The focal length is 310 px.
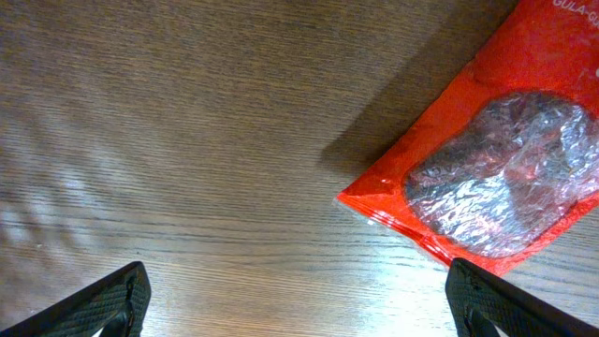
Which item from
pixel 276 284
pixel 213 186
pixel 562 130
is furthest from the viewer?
pixel 276 284

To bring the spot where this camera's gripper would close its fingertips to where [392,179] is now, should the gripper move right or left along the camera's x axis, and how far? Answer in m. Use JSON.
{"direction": "right", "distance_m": 0.047}

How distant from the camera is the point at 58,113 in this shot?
0.517 ft

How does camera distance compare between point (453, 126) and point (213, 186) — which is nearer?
point (453, 126)

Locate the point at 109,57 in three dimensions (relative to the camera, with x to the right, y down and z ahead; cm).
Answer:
(-9.3, -5.4, 14.6)

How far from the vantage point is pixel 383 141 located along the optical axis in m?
0.162

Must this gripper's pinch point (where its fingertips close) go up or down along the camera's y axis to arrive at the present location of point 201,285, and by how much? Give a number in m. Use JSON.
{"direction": "down", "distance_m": 0.045}

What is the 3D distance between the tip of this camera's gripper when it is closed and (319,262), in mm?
106

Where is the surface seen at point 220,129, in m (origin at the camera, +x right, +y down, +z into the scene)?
(-0.042, -0.021, 0.160)

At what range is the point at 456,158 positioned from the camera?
0.452 ft

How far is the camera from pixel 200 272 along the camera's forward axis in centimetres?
20.2

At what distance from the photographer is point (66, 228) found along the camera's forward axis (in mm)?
188

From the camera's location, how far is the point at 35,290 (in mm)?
210

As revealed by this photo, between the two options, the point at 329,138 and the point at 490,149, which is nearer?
the point at 490,149

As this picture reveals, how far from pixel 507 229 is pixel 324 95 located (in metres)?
0.110

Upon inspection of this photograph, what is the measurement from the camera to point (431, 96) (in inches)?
5.98

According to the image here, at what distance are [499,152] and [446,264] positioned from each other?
7.1 cm

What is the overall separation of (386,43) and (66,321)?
149 millimetres

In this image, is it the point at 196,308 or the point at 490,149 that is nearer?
the point at 490,149

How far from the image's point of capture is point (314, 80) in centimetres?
14.9

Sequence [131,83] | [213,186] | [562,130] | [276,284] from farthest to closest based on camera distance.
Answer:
[276,284] → [213,186] → [131,83] → [562,130]

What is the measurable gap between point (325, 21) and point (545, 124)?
0.104 meters

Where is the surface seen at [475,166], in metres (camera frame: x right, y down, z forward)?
(0.079, -0.001, 0.135)

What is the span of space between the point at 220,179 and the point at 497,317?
5.50 inches

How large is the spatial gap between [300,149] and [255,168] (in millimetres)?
27

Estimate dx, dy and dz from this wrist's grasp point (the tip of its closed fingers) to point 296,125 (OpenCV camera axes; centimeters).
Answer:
(-0.1, -5.6, 6.4)

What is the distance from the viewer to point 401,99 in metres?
0.152
